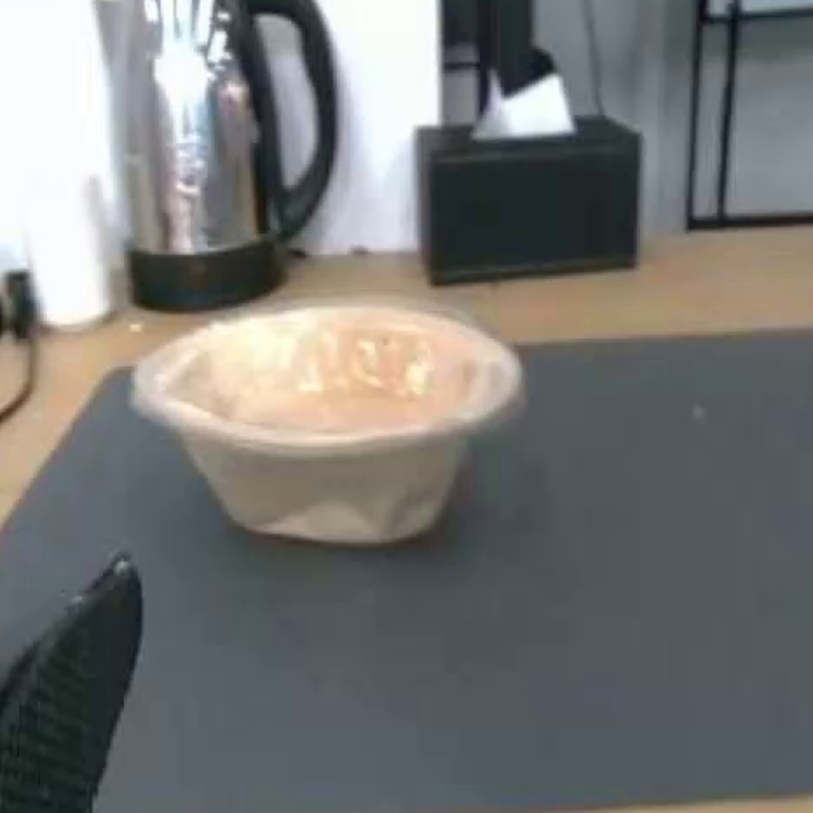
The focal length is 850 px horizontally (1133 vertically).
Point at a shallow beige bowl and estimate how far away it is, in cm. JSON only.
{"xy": [374, 396], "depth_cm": 48.7}
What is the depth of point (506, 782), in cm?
30.6
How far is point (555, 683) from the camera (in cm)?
34.9
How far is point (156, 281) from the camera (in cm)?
75.2
